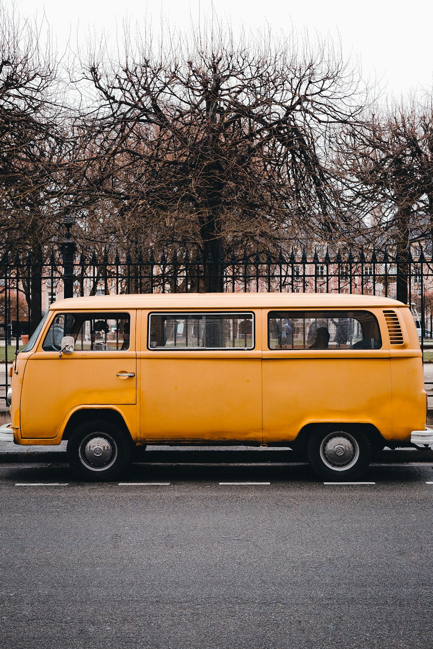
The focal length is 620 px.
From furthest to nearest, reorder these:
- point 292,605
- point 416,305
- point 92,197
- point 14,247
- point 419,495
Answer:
point 416,305 → point 14,247 → point 92,197 → point 419,495 → point 292,605

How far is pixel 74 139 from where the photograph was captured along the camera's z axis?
1448 cm

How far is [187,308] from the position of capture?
290 inches

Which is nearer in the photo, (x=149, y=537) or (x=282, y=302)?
(x=149, y=537)

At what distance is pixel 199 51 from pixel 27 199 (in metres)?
5.13

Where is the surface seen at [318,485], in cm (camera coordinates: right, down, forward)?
(115, 182, 704)

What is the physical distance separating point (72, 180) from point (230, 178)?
3585 millimetres

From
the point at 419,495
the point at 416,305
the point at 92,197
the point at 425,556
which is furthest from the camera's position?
the point at 416,305

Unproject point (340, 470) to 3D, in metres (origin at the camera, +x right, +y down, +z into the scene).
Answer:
(1.44, 1.69, 7.17)

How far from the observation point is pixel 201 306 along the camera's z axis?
734 cm

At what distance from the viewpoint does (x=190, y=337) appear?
734cm

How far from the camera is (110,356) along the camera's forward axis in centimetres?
730

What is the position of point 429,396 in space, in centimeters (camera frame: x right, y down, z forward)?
(430, 146, 1252)

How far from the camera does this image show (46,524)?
5.54 metres

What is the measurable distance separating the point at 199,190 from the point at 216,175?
523mm

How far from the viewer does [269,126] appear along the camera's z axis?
13609 millimetres

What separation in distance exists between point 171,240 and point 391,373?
7.49 m

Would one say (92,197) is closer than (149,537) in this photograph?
No

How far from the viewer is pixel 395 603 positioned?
149 inches

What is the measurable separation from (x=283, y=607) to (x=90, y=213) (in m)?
12.4

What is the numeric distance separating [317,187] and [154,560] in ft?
36.2

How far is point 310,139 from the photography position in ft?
46.3

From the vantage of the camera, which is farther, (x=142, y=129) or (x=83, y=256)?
(x=142, y=129)
